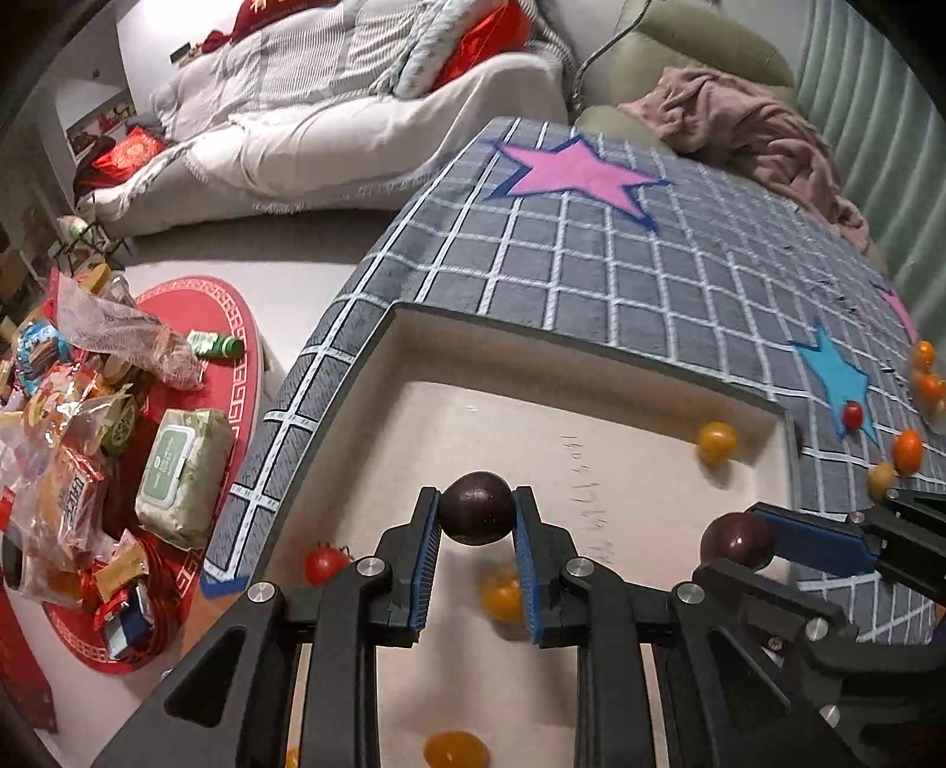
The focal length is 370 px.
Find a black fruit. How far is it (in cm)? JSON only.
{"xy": [478, 507], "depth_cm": 10.6}
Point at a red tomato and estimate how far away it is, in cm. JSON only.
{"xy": [323, 561], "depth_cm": 12.1}
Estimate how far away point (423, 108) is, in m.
0.663
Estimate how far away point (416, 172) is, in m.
0.795
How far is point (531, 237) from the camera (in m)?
0.248
